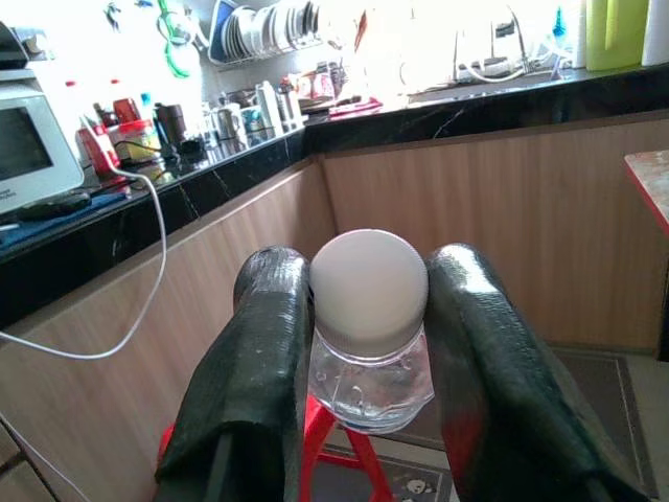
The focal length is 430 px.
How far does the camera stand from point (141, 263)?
30.07 inches

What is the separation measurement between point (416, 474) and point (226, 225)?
2.416 ft

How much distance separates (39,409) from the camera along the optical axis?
2.024ft

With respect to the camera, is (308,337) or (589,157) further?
(589,157)

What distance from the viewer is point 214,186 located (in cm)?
90.6

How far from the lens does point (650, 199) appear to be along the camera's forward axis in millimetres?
587

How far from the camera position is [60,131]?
2.868 feet

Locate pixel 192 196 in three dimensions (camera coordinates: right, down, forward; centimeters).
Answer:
(-30.1, -10.8, 85.7)

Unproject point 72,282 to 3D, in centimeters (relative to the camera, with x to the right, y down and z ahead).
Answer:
(-43.0, 5.3, 67.0)

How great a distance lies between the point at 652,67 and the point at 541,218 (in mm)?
412

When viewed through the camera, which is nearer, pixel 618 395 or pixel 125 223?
pixel 125 223

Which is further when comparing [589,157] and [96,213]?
[589,157]

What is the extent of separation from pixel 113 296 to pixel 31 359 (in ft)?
0.485

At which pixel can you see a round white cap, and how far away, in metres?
[369, 277], 0.094 metres

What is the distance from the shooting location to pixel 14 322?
598mm

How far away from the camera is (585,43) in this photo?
120.8 cm

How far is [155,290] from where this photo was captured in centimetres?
78.0

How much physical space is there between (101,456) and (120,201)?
1.434ft

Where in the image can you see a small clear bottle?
(371, 366)
